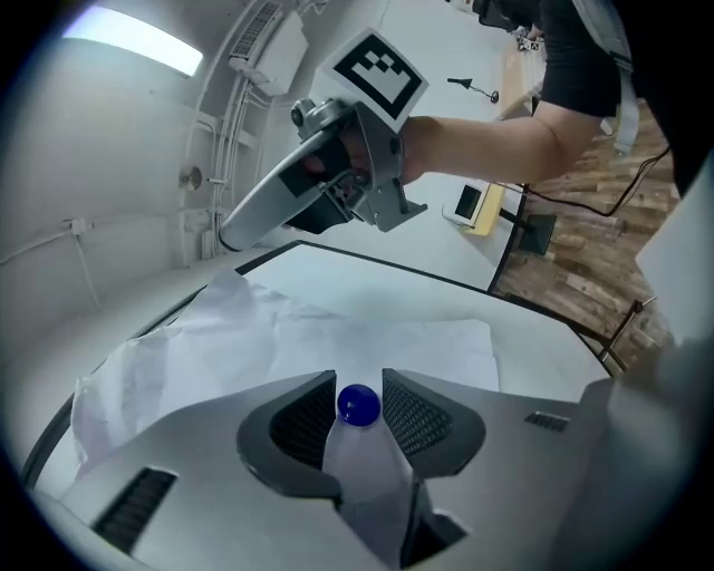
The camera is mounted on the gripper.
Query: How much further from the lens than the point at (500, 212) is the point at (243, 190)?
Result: 30.3 cm
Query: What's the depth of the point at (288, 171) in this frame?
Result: 9.1 cm
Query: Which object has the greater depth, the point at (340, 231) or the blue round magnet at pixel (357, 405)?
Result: the point at (340, 231)
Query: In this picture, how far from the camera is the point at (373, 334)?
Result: 15.7 cm
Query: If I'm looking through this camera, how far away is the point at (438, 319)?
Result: 21.0 cm
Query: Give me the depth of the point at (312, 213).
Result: 15.1 cm
